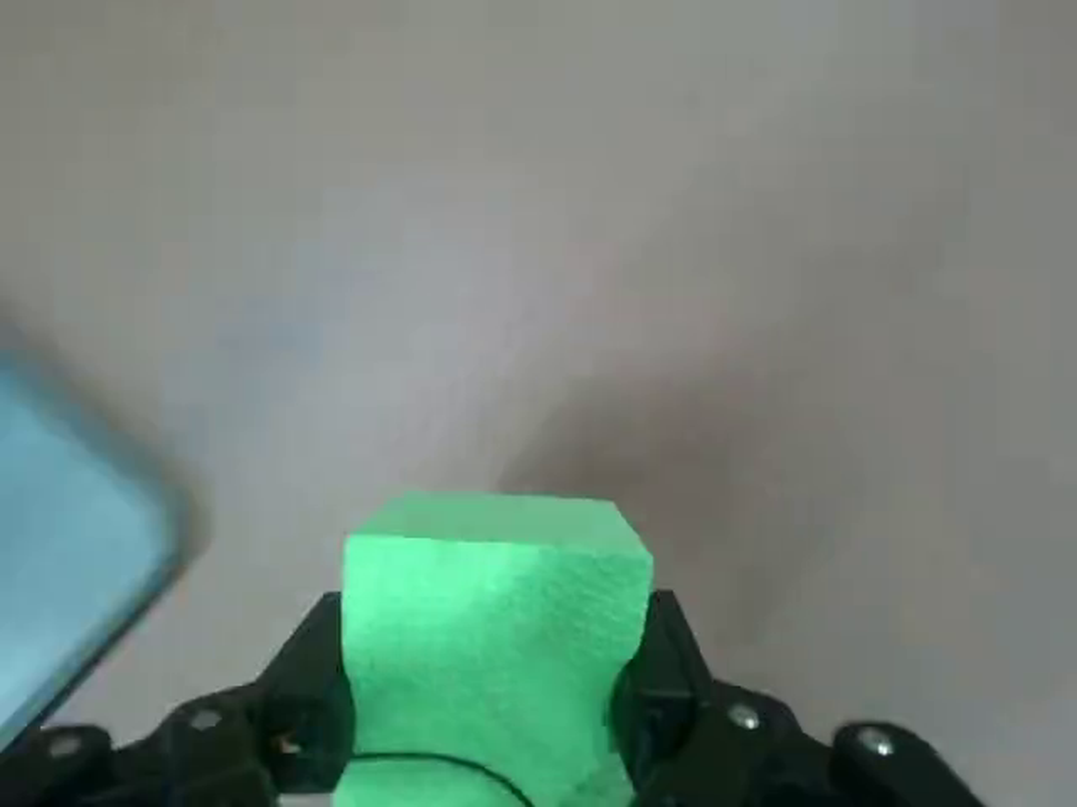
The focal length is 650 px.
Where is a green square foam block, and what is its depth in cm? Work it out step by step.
Location: (495, 609)
Edge pixels: (342, 637), (629, 657)
Span in pixels = √((629 - 342)² + (657 - 637)²) = 288 px
True span ≈ 5.3 cm
Distance = focal length × true span / span in pixels = 650 × 5.3 / 288 = 12.0 cm
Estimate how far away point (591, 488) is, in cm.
31.7
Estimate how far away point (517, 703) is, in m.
0.120
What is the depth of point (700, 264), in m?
0.309
